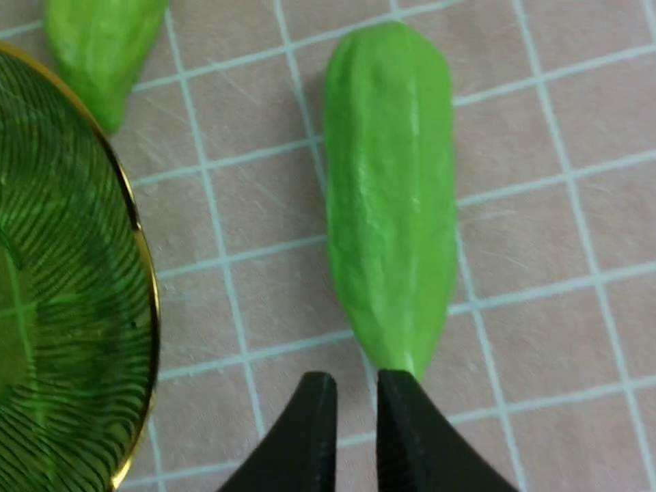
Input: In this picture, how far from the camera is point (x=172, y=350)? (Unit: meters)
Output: 0.257m.
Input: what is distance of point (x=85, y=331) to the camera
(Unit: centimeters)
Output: Looks like 26.0cm.
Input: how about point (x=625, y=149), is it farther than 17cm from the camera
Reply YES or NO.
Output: YES.
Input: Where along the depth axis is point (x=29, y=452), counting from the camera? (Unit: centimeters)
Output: It's 26.0cm away.
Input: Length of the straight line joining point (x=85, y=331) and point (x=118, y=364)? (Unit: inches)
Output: Best guess: 0.9in.
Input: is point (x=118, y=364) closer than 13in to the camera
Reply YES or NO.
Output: YES.
